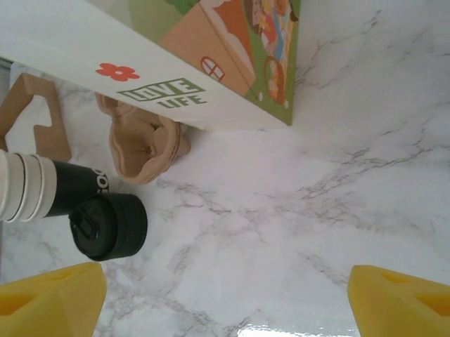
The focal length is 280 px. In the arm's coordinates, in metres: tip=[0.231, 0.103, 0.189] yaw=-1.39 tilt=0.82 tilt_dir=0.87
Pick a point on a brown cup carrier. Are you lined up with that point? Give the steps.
Brown cup carrier: pixel (148, 140)
Where the gripper would land, going straight down: (342, 242)
Offset right in the picture ~ -0.235 m
Offset up in the picture ~ 0.122 m
Picture right, in the arm's axes = (cos(yaw), sin(yaw)) = (cos(-1.39), sin(-1.39)) = (0.180, -0.984)
Picture up, in the arm's axes = (-sin(yaw), cos(yaw)) = (0.984, 0.180)
Move = offset right * picture right + offset up * picture up = -0.235 * (0.180, -0.984) + 0.122 * (0.984, 0.180) = (0.078, 0.253) m
Target = tip + move = (0.231, 0.103) + (0.078, 0.253) = (0.309, 0.356) m
Length of the move = sqrt(0.078**2 + 0.253**2) = 0.265 m
Lined up (within 0.02 m)? 0.265 >= 0.02, so no
